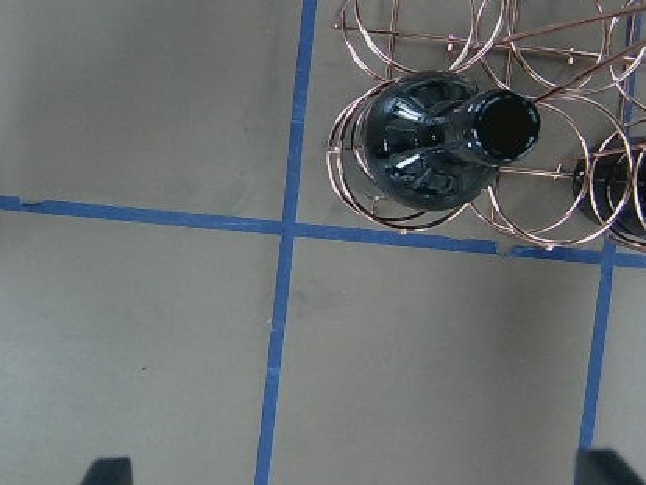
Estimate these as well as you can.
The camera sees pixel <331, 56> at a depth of 51.4 cm.
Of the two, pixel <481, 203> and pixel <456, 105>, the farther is pixel <481, 203>.
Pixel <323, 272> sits 52.9 cm from the camera.
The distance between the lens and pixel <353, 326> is 53.6 cm.
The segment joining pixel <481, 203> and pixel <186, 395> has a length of 25.5 cm.
